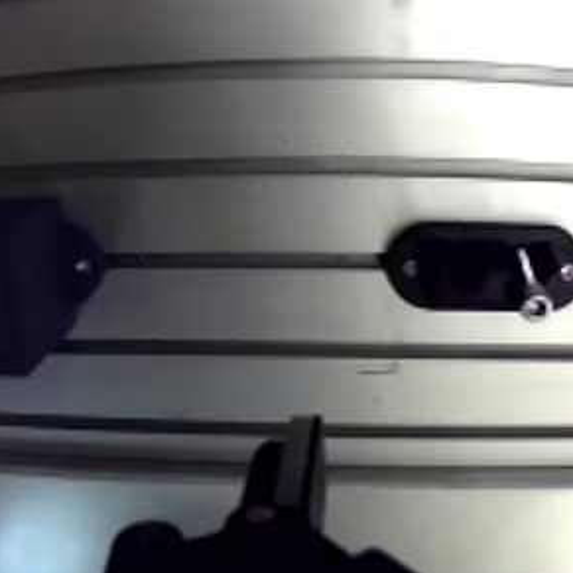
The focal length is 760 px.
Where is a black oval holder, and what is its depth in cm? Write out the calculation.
Pixel: (461, 264)
Edges: (483, 310), (486, 223)
Size in pixels = sqrt((486 - 483)^2 + (310 - 223)^2) = 87 px
True size: about 4.4 cm
Distance from the camera = focal length * true size / size in pixels = 760 * 4.4 / 87 = 38.4 cm
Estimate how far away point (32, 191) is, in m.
0.374
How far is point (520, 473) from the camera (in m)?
0.437
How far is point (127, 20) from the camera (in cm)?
34.1
